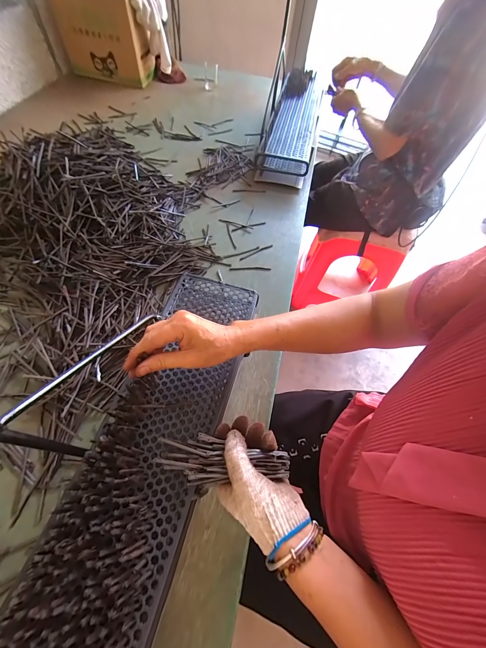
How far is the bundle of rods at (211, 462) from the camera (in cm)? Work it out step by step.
Edge pixels: (160, 441), (289, 471)
Actual span ≈ 15.8 cm
Apparent span = √((289 − 160)² + (471 − 441)²) = 132 px
Focal length ≈ 260 px
Depth = focal length × actual span ÷ apparent span = 260 × 15.8 ÷ 132 = 31.1 cm
